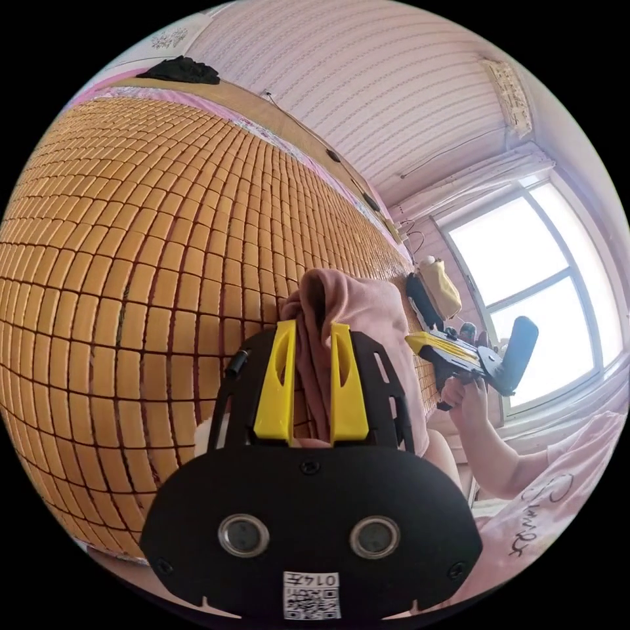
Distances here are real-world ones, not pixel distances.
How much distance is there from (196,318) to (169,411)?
80mm

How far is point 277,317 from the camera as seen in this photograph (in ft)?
0.673

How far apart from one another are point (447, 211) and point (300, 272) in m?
1.964

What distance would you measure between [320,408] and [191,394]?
122mm

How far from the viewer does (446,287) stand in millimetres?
614

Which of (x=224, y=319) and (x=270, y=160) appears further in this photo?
(x=270, y=160)

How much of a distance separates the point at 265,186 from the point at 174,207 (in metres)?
0.191

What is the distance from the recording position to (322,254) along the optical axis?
331 mm

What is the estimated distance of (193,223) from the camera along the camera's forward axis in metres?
0.162

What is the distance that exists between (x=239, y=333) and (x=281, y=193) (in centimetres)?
29.8

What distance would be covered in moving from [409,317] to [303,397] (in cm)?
54.3

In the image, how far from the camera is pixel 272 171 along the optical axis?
0.316m

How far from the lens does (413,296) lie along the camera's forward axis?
68.0 cm

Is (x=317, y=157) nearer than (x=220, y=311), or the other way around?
(x=220, y=311)

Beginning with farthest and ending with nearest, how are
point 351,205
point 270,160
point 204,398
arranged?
point 351,205 > point 270,160 > point 204,398

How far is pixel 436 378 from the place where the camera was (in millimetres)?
619

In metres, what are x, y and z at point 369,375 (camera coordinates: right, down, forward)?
(0.025, 0.026, 0.083)

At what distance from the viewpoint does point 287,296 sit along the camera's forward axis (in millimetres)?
228

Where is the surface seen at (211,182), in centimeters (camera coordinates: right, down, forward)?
(-15.2, -19.7, 19.3)

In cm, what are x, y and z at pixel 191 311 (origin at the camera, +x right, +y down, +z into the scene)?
(-11.0, -0.8, 13.8)

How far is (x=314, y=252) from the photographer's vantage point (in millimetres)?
312

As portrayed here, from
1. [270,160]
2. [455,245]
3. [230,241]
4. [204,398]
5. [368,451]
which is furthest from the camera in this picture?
[455,245]

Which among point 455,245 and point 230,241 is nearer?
point 230,241
